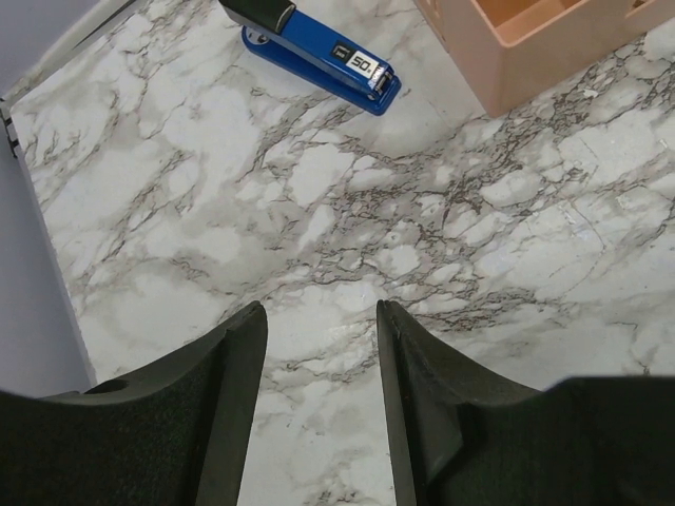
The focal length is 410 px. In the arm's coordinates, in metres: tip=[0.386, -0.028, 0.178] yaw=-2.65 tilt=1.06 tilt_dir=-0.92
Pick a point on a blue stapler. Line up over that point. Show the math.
Blue stapler: pixel (277, 32)
Spot straight below the gripper: (391, 318)
Gap right in the image ≈ -0.066 m
Gap up in the image ≈ 0.205 m
Image right, in the arm's axes = (cos(yaw), sin(yaw)) = (cos(-2.65), sin(-2.65)) = (-0.882, -0.472)
Image up, in the arm's axes = (-sin(yaw), cos(yaw)) = (0.472, -0.882)
Move = gap right × image right + gap up × image up = -0.066 × (-0.882, -0.472) + 0.205 × (0.472, -0.882) = (0.155, -0.150) m
Goal = tip + move = (0.386, -0.028) + (0.155, -0.150) = (0.541, -0.178) m
Distance to move = √(0.155² + (-0.150)²) = 0.216 m
Lined up already (within 0.02 m)? 0.216 ≥ 0.02, so no
